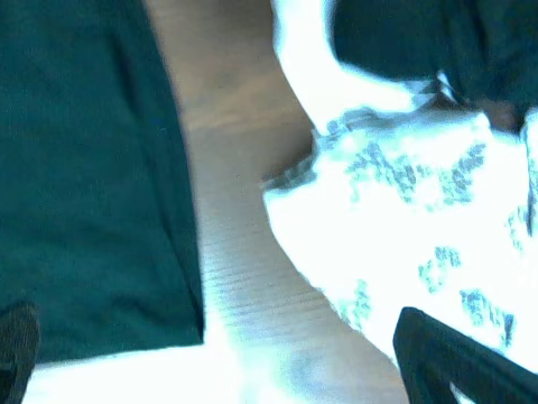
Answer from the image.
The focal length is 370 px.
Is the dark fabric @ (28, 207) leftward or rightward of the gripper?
left
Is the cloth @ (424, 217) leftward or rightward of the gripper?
right
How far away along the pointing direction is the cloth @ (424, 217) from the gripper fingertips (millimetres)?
127 millimetres
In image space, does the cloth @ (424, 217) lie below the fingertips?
no
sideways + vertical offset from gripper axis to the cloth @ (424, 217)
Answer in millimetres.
right: 127 millimetres, down: 30 millimetres
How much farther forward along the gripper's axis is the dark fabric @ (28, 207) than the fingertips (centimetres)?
16.2 centimetres
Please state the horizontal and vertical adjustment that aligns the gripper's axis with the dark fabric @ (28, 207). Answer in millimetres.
left: 135 millimetres, down: 41 millimetres
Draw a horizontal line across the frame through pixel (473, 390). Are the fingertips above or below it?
above
